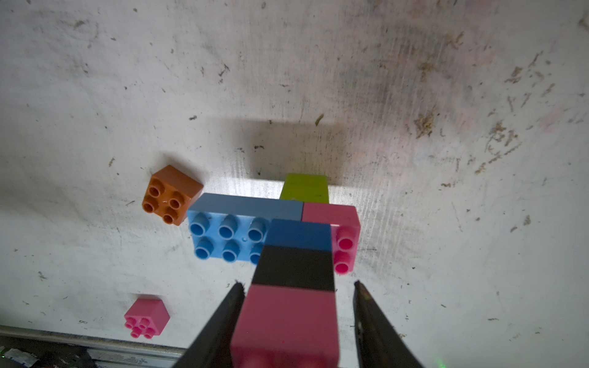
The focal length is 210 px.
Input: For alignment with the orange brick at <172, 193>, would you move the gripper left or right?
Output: Left.
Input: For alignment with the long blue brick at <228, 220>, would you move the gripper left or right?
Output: Left.
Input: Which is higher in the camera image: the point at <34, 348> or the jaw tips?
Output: The jaw tips.
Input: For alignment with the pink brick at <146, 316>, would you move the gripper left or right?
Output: Left.
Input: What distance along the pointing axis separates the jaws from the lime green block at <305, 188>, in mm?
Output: 67 millimeters.
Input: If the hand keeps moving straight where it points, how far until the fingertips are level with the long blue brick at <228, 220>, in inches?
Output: 1.2 inches.
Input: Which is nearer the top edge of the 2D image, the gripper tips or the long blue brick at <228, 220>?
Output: The long blue brick at <228, 220>.
